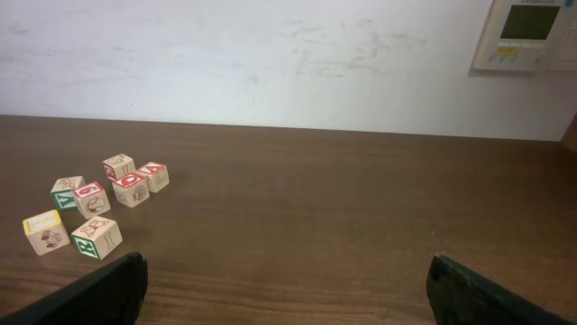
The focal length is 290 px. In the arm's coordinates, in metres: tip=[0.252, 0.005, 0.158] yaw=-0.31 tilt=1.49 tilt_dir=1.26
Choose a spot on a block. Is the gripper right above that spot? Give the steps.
Block: pixel (45, 230)
Where the gripper would land: below the image
Error right in the image ≈ -0.252 m
Error up in the image ≈ 0.165 m
Image right, in the arm's axes = (cos(yaw), sin(yaw)) = (cos(-0.31), sin(-0.31)) = (0.952, -0.305)
Image up, in the arm's axes = (-sin(yaw), cos(yaw)) = (0.305, 0.952)
Move = error right * image right + error up * image up = -0.252 * (0.952, -0.305) + 0.165 * (0.305, 0.952) = (-0.190, 0.234) m
New position = tip + move = (0.252, 0.005) + (-0.190, 0.234) = (0.062, 0.239) m
Length of the move = sqrt((-0.190)^2 + 0.234^2) = 0.301 m
Lined up (within 0.02 m)? 0.301 >= 0.02, so no
